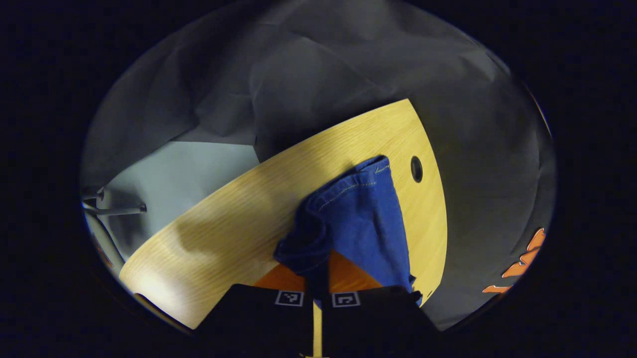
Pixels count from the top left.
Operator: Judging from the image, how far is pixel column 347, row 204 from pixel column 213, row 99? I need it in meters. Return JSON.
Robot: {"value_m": 0.557}
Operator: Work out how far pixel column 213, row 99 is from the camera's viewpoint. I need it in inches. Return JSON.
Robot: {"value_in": 14.9}
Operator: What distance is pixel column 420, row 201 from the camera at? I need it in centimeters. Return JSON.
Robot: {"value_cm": 26.5}
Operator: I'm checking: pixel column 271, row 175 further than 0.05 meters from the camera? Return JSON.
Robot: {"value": true}
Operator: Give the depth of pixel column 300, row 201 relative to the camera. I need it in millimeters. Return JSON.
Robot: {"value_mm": 134}
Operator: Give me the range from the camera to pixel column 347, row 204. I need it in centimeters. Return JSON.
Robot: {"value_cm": 15.2}
